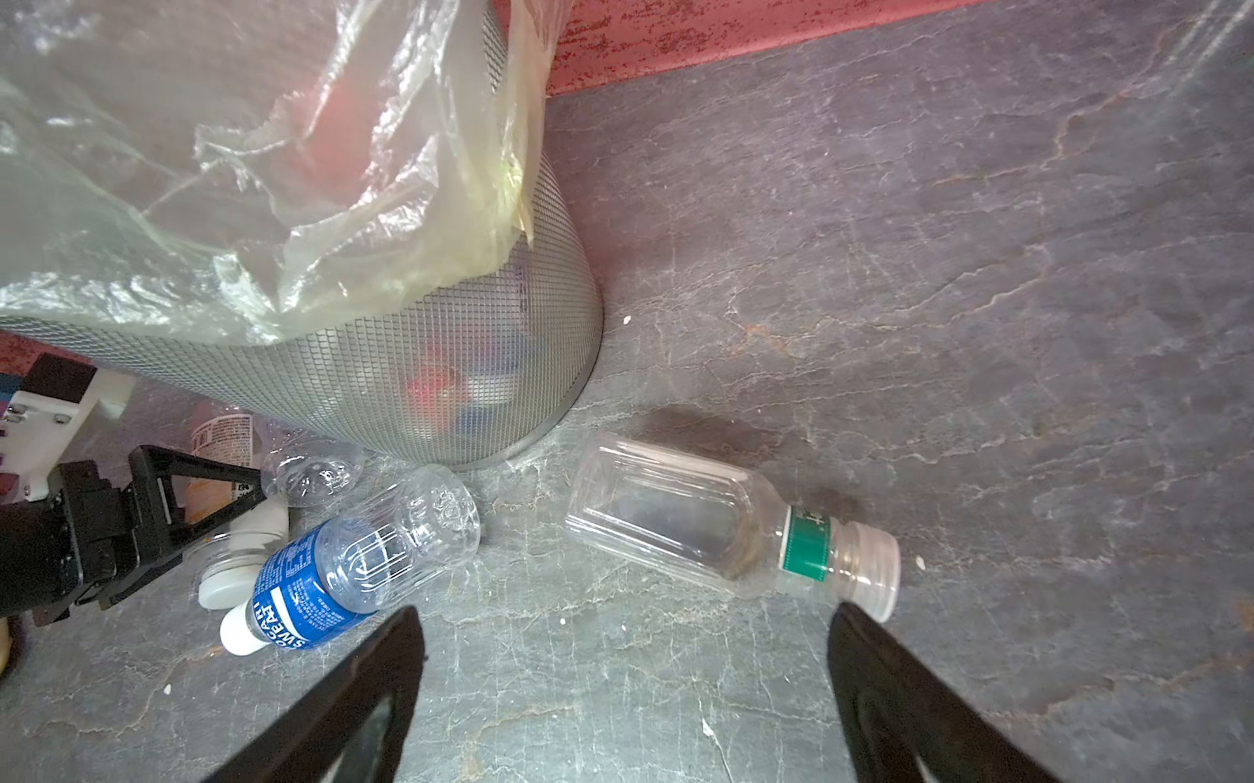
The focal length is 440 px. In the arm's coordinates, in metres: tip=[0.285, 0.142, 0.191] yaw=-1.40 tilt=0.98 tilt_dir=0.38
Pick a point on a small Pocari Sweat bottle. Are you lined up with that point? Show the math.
Small Pocari Sweat bottle: pixel (350, 569)
Going straight down, the gripper lands at: (710, 626)
Gap right in the picture ≈ -0.196 m
Gap up in the picture ≈ 0.029 m
Picture right, in the arm's axes = (cos(yaw), sin(yaw)) = (cos(-1.40), sin(-1.40)) = (0.170, -0.985)
Picture up, in the arm's axes = (-sin(yaw), cos(yaw)) = (0.985, 0.170)
Move = gap right * picture right + gap up * picture up = -0.196 * (0.170, -0.985) + 0.029 * (0.985, 0.170) = (-0.005, 0.198) m
New position = tip + move = (0.285, 0.142) + (-0.005, 0.198) = (0.280, 0.340) m
Length of the move = sqrt((-0.005)^2 + 0.198^2) = 0.198 m
Lined up (within 0.02 m)? 0.198 >= 0.02, so no
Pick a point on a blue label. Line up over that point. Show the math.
Blue label: pixel (298, 615)
Going straight down, the gripper lands at: (710, 626)
Gap right in the picture ≈ -0.227 m
Gap up in the picture ≈ 0.007 m
Picture right, in the arm's axes = (cos(yaw), sin(yaw)) = (cos(-1.40), sin(-1.40)) = (0.170, -0.985)
Picture up, in the arm's axes = (-sin(yaw), cos(yaw)) = (0.985, 0.170)
Move = gap right * picture right + gap up * picture up = -0.227 * (0.170, -0.985) + 0.007 * (0.985, 0.170) = (-0.032, 0.225) m
New position = tip + move = (0.285, 0.142) + (-0.032, 0.225) = (0.253, 0.367) m
Length of the move = sqrt((-0.032)^2 + 0.225^2) = 0.227 m
Lined up already (within 0.02 m)? 0.227 >= 0.02, so no
